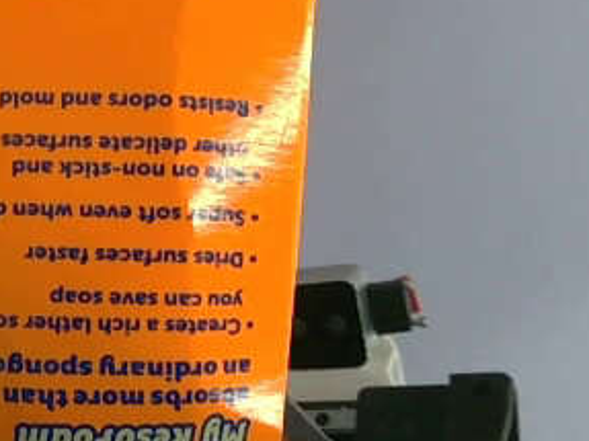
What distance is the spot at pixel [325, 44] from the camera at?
0.712 m
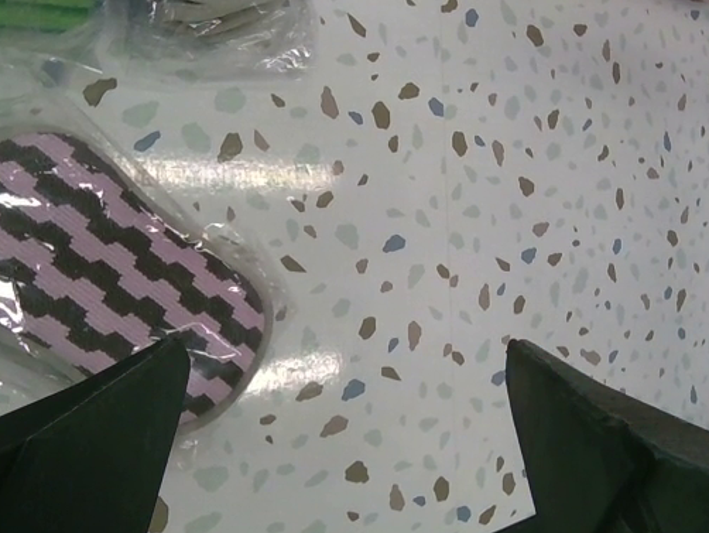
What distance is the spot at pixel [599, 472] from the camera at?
0.089 m
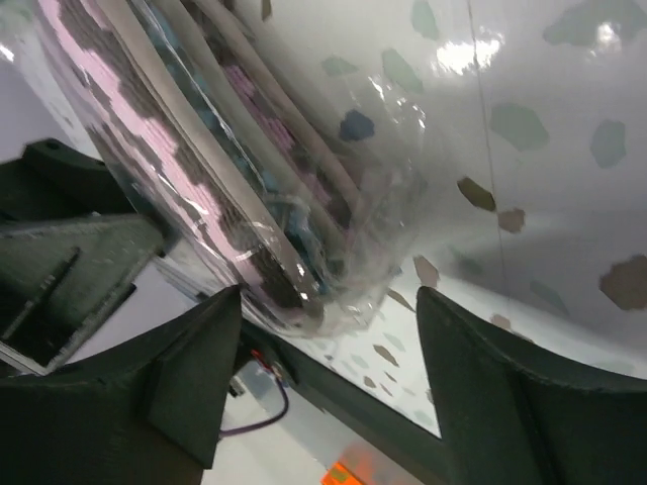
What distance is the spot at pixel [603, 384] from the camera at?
0.059 m
